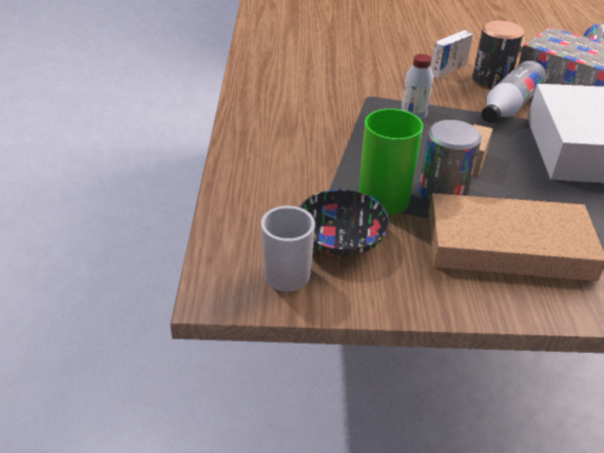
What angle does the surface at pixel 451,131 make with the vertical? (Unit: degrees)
90 degrees.

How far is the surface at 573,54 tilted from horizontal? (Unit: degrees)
1 degree.

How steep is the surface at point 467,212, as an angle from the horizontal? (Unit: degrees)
0 degrees.

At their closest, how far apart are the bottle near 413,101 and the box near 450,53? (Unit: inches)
5 in.

